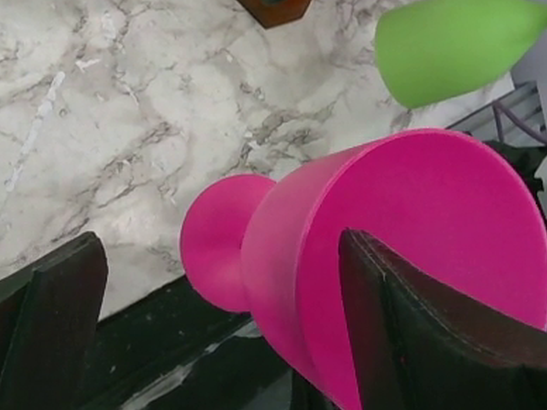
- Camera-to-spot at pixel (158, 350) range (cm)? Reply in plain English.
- Roughly 42.2 centimetres.
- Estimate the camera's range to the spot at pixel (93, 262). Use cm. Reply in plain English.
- Its depth is about 13.5 centimetres.
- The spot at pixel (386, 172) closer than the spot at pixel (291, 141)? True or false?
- True
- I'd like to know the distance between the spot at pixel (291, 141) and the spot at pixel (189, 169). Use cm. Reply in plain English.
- Approximately 11.5 centimetres.
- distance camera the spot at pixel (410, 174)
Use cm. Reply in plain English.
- 17.6 centimetres, roughly.
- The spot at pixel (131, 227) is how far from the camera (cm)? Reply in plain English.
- Somewhere near 40.8 centimetres.
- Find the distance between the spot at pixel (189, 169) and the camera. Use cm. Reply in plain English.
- About 44.0 centimetres from the camera.
